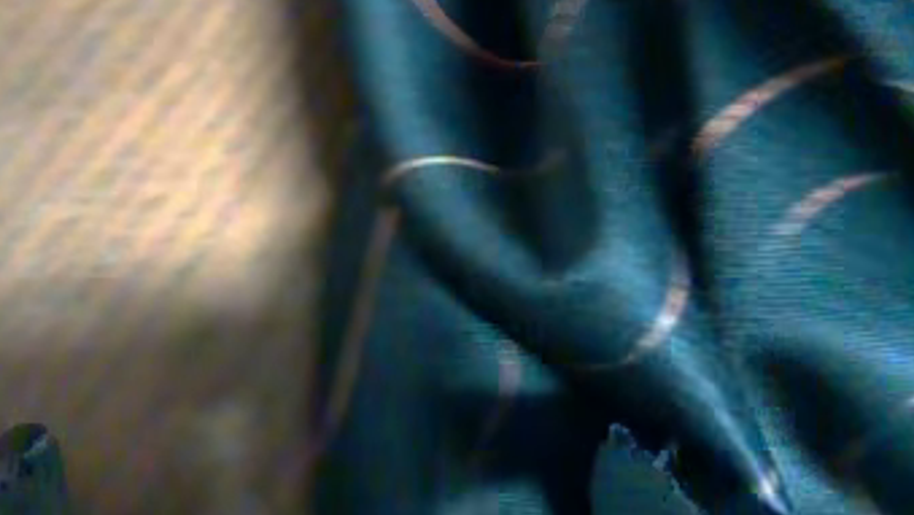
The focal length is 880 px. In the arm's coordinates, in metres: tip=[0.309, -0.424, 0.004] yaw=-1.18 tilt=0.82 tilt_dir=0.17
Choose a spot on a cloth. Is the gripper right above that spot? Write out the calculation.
Cloth: pixel (785, 225)
Spot straight below the gripper: (306, 470)
Gap right in the image ≈ 0.040 m
Gap up in the image ≈ 0.024 m
Image right, in the arm's axes = (cos(yaw), sin(yaw)) = (cos(-1.18), sin(-1.18)) = (0.381, -0.925)
Image up, in the arm's axes = (-sin(yaw), cos(yaw)) = (0.925, 0.381)
Move = gap right × image right + gap up × image up = 0.040 × (0.381, -0.925) + 0.024 × (0.925, 0.381) = (0.037, -0.028) m
Target = tip + move = (0.309, -0.424) + (0.037, -0.028) = (0.346, -0.452) m
Length of the move = √(0.037² + (-0.028)²) = 0.046 m
Lined up (within 0.02 m)? 0.046 ≥ 0.02, so no
